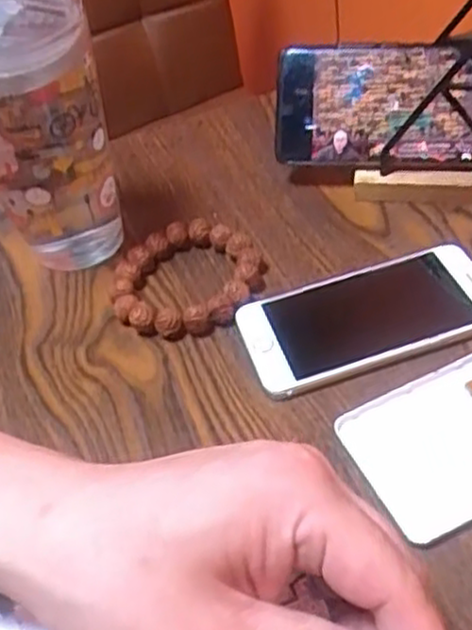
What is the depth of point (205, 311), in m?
0.418
